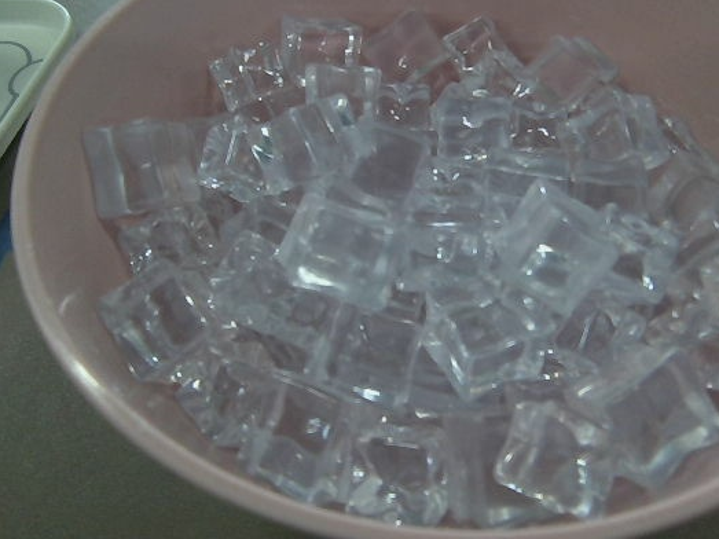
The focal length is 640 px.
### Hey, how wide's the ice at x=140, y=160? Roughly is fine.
about 3 centimetres

